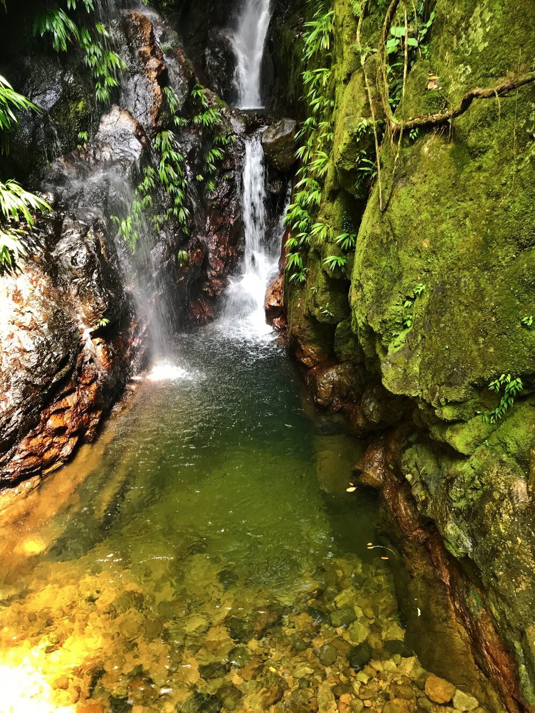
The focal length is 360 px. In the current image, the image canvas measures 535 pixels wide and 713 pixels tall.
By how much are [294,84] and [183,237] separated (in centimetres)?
486

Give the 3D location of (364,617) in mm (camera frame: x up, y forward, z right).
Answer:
(-2327, 3199, 861)

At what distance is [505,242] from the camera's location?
2607mm

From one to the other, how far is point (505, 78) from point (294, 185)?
6.57 metres

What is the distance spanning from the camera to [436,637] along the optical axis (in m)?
2.98

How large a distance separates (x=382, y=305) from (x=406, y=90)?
205cm

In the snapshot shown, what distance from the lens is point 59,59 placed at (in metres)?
7.38

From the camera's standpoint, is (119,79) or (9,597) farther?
(119,79)

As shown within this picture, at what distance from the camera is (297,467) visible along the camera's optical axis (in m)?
4.99

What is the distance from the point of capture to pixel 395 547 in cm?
379

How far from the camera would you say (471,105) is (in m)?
2.79

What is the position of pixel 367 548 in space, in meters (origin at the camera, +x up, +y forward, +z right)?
(-2.04, 3.82, 1.06)

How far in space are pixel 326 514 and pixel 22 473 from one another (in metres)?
4.04

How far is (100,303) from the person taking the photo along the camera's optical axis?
21.1ft

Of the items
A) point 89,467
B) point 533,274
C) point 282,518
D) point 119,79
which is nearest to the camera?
point 533,274

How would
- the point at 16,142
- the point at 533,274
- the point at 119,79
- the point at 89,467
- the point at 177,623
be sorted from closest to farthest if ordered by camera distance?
1. the point at 533,274
2. the point at 177,623
3. the point at 89,467
4. the point at 16,142
5. the point at 119,79

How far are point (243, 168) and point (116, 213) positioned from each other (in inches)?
166

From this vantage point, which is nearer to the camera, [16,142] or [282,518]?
[282,518]

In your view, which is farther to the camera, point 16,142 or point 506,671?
point 16,142

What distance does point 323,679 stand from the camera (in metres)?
2.79

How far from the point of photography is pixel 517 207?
2.51m

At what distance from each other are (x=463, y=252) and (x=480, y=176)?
57 centimetres

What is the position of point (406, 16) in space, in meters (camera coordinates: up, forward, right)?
(3.23, 3.41, 1.32)
